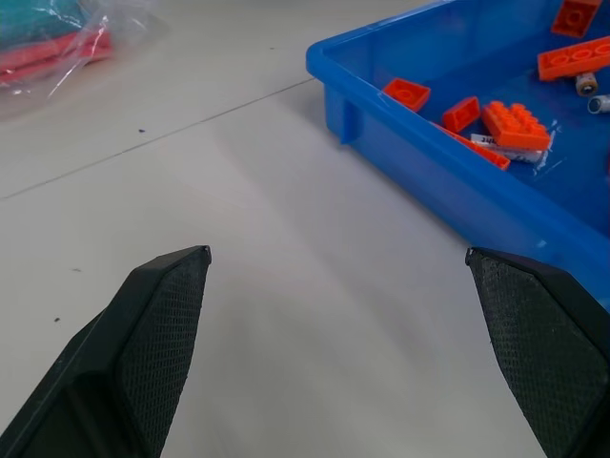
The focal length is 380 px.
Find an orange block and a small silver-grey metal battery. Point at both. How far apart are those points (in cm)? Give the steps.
Orange block: pixel (513, 128), depth: about 23.3 cm
Small silver-grey metal battery: pixel (598, 105), depth: about 27.1 cm
Gap in the image plane: about 8.9 cm
Depth gap = 27.1 - 23.3 = 3.8 cm
Total distance = sqrt(gap in the image plane^2 + depth gap^2) = sqrt(8.9^2 + 3.8^2) = 9.7 cm
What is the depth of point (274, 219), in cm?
22.0
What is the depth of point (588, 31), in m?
0.34
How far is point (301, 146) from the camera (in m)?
0.26
